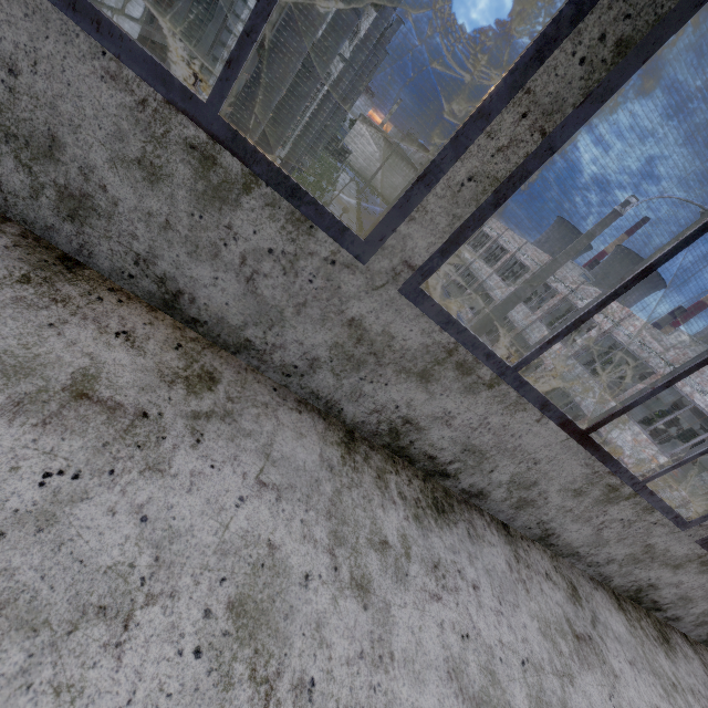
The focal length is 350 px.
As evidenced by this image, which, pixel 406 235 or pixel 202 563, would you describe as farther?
pixel 406 235

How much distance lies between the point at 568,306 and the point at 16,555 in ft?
130

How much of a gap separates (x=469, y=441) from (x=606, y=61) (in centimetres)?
181

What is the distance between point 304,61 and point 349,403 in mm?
10939

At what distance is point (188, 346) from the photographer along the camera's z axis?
1.65 m

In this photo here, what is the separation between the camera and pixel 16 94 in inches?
48.5

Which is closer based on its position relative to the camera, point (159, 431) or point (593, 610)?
point (159, 431)

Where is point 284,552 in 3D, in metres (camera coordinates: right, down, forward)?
(-0.25, 0.72, 1.29)

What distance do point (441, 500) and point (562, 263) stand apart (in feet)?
29.0

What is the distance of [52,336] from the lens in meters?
1.24

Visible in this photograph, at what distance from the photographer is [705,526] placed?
2.63m

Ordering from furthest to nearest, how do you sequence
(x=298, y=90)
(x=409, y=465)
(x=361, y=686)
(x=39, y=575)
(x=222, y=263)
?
(x=298, y=90) > (x=409, y=465) > (x=222, y=263) > (x=361, y=686) > (x=39, y=575)

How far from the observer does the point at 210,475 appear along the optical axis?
130cm

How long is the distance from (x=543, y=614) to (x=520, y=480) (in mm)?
772

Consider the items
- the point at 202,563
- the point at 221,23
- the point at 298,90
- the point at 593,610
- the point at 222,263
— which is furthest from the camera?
the point at 298,90

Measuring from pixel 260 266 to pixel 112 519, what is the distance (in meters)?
1.06

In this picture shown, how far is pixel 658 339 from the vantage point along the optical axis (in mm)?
16844

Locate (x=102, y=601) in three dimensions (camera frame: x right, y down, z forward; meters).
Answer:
(-0.63, 0.61, 0.88)

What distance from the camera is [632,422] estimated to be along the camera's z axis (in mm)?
15727

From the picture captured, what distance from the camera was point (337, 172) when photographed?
4762cm

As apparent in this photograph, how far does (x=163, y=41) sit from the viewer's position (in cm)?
516

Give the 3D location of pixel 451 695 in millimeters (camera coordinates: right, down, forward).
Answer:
(377, 1314, 1363)

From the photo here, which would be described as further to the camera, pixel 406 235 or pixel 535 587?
pixel 535 587
